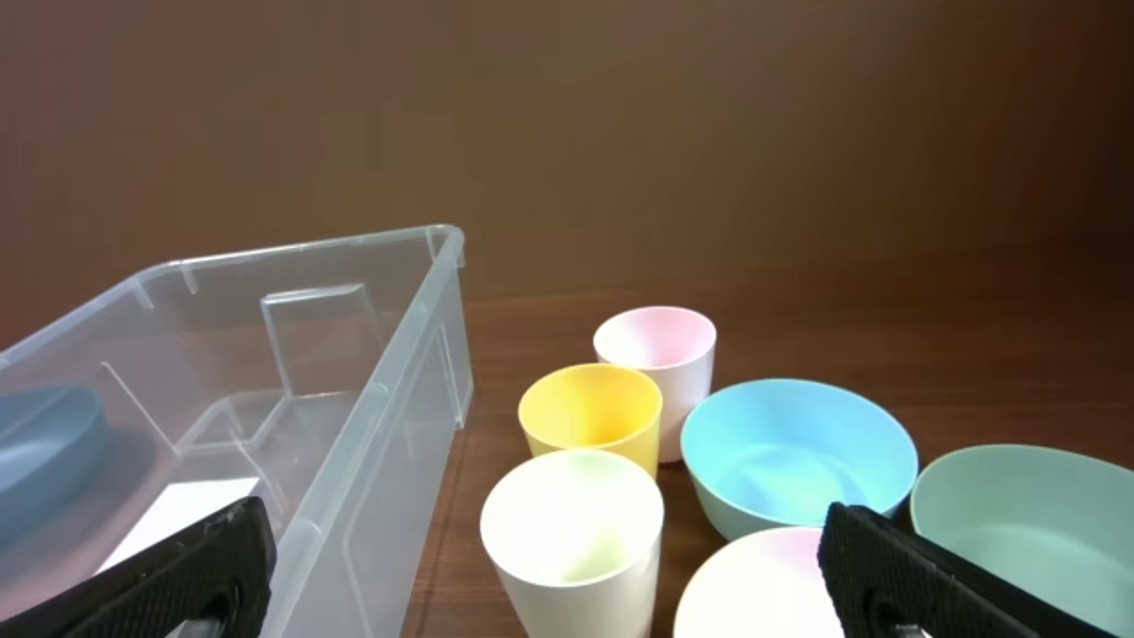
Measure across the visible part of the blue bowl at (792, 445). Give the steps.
True size: about 11.4 cm
Edges: (690, 468), (907, 434)
Size in pixels = sqrt((907 - 690)^2 + (468 - 434)^2) = 220 px
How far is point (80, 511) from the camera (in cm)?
35.9
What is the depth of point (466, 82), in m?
0.536
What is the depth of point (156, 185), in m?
0.599
